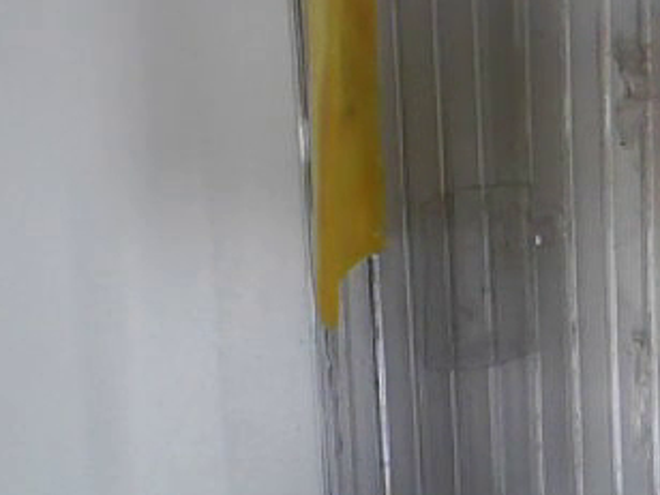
Query: Depth reading at the spot at pixel column 217, row 290? Use cm.
Result: 29.4
Query: Estimate how far the spot at pixel column 193, row 213 lies from the spot at pixel column 500, row 219 in the physical scene. Use cm.
Result: 8.5
Query: How much is the distance from the spot at pixel column 397, row 91 to the spot at pixel column 508, row 427? Use cm.
Result: 10.0
Query: Could you estimate how far the spot at pixel column 508, row 427 is from the camera? Use cm.
Result: 30.1
